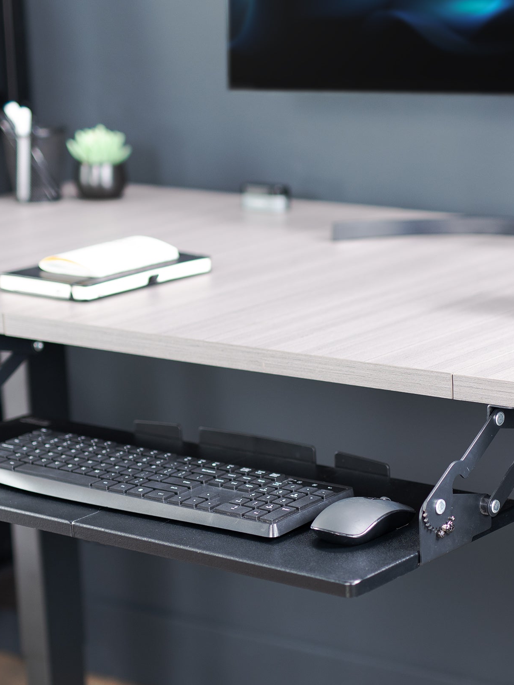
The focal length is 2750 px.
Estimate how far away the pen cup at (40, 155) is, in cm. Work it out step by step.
Opposite edges: (34, 125), (33, 201)
Physical size ≈ 8.1 cm
Size in the image = √((34 − 33)² + (201 − 125)²) = 76 px
Distance = focal length × physical size ÷ size in the image = 2750 × 8.1 ÷ 76 = 293.1 cm
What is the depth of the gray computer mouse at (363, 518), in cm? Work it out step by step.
Opposite edges: (311, 527), (414, 510)
Physical size ≈ 8.4 cm
Size in the image = √((414 − 311)² + (527 − 510)²) = 104 px
Distance = focal length × physical size ÷ size in the image = 2750 × 8.4 ÷ 104 = 222.1 cm
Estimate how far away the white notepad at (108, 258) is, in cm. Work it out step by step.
Opposite edges: (46, 272), (168, 243)
Physical size ≈ 11.1 cm
Size in the image = √((168 − 46)² + (272 − 243)²) = 125 px
Distance = focal length × physical size ÷ size in the image = 2750 × 11.1 ÷ 125 = 244.2 cm
